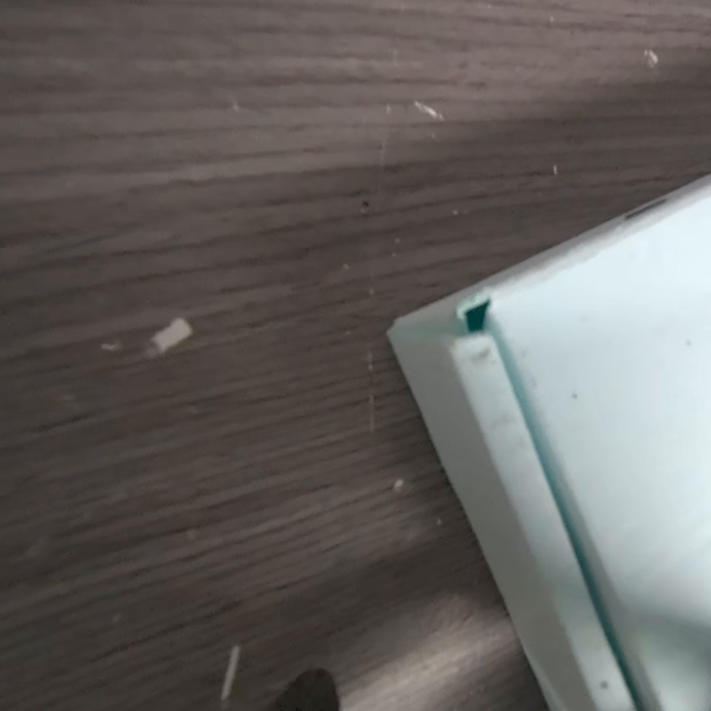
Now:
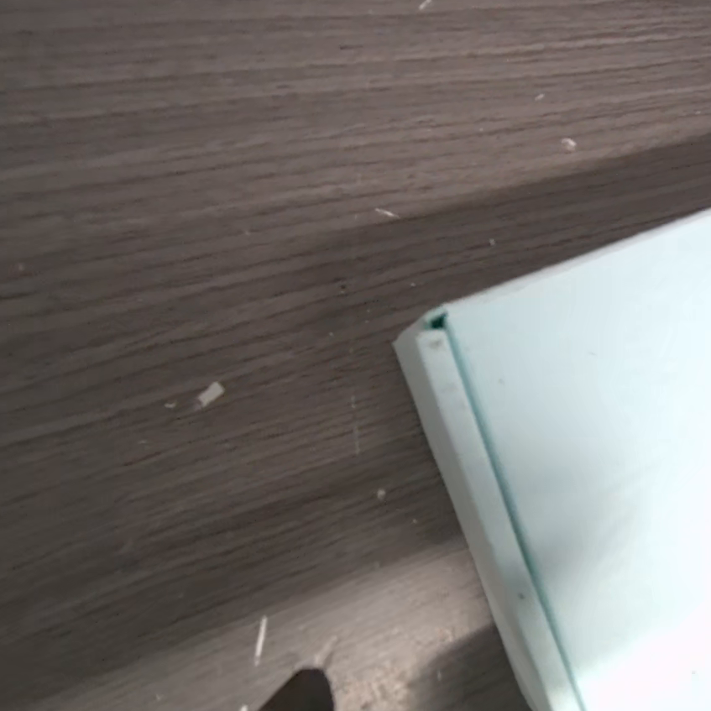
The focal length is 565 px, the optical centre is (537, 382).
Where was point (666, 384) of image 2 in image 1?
out of view
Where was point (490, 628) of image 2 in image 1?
[518, 657]
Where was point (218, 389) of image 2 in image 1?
[183, 328]
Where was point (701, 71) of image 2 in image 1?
out of view
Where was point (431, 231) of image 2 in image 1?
[483, 144]
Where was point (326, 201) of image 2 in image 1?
[349, 81]
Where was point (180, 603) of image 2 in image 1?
[115, 628]
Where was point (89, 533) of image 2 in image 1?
out of view
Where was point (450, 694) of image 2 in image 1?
out of view
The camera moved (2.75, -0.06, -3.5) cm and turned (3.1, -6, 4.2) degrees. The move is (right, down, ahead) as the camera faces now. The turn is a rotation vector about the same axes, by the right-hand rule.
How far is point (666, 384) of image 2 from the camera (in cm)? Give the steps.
Match in image 1: out of view, so can't triangulate
Estimated depth ≈ 13.8 cm
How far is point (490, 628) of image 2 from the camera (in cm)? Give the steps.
Match in image 1: (518, 657)
Lens distortion: small, but non-square pixels can throw off triangulation
Estimated depth ≈ 16.3 cm
